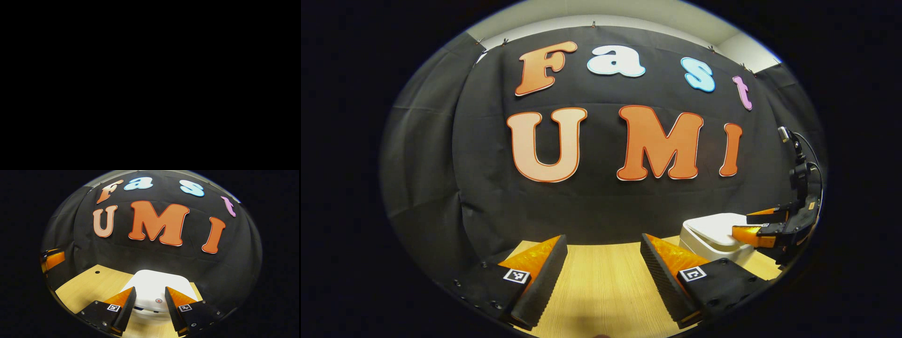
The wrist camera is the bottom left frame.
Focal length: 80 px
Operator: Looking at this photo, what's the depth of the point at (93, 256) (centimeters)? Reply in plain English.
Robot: Close to 68.3 cm.
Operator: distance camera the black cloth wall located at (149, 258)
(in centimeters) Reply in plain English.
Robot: It's about 53.3 cm away.
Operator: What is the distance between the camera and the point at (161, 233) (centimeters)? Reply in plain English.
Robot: It's 41.5 cm away.
